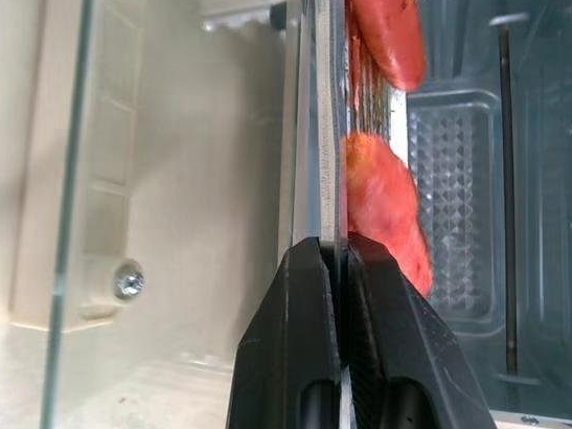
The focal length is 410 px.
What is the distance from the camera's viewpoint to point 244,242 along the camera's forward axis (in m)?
0.28

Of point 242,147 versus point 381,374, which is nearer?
point 381,374

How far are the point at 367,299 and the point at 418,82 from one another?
4.75 inches

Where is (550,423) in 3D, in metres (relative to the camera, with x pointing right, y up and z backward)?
(0.123, -0.097, -0.187)

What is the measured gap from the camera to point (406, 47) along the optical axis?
13.7cm

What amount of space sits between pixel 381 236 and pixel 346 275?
0.099 ft

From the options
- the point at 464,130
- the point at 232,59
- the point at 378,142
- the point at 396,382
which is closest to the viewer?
the point at 396,382

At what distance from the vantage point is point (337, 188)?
87mm

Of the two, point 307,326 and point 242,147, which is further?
point 242,147

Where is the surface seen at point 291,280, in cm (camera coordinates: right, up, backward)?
(0.1, -1.2, -7.2)

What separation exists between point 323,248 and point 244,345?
29 mm

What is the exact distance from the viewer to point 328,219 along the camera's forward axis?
8.6cm

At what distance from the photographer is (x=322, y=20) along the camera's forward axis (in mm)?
85

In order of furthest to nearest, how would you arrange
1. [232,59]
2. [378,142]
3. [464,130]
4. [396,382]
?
1. [464,130]
2. [232,59]
3. [378,142]
4. [396,382]

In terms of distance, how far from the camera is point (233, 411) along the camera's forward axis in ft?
0.19

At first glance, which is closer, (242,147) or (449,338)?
(449,338)

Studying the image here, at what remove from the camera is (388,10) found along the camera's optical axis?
4.73 inches

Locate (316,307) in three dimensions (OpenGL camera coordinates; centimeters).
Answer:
(0.5, -1.5, -6.6)

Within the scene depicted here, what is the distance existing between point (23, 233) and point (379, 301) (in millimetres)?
120

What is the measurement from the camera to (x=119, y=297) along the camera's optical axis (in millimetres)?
169

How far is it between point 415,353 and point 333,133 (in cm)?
4.8

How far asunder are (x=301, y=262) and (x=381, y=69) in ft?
0.31

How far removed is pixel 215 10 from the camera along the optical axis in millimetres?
260
